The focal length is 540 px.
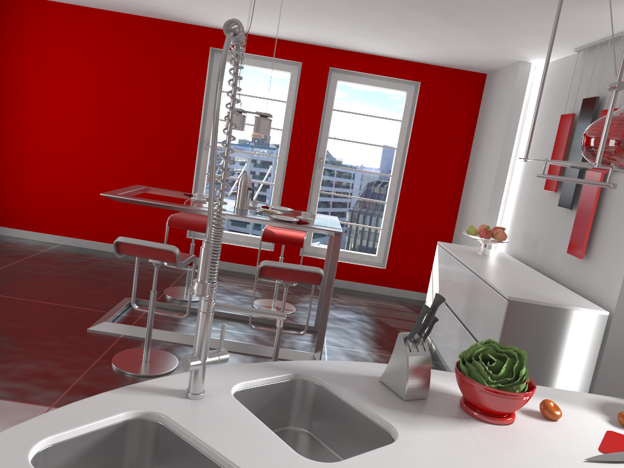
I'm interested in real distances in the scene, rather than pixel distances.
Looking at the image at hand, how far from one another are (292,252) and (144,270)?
1.63 m

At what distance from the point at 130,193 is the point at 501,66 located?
146 inches

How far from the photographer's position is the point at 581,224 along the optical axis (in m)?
3.69

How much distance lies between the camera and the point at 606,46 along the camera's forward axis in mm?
3846

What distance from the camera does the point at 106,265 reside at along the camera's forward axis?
5574 mm

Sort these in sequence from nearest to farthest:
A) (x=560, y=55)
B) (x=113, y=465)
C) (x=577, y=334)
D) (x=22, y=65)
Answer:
(x=113, y=465), (x=577, y=334), (x=560, y=55), (x=22, y=65)

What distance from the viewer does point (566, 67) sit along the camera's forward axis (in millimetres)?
4423

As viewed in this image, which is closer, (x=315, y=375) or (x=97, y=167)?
(x=315, y=375)

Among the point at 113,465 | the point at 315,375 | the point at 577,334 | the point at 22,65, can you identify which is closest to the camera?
the point at 113,465

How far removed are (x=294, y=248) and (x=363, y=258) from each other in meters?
0.82

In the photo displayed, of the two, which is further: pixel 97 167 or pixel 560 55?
pixel 97 167

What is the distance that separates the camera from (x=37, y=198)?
6.07 meters

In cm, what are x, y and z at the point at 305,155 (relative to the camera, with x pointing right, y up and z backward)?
(-7, 87, -599)

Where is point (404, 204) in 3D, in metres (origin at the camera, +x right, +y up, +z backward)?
(1.04, 0.33, -6.08)

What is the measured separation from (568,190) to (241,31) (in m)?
3.47

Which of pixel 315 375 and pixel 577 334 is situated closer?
pixel 315 375

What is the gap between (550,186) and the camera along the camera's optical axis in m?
4.23

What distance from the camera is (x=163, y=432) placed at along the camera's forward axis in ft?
4.24

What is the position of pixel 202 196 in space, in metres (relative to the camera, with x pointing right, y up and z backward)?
(-0.84, 0.29, -4.15)

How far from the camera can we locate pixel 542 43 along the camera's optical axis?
4.17m

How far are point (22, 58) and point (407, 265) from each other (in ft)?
15.7

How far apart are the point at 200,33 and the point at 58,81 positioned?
1641 millimetres

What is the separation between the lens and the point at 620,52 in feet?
12.0
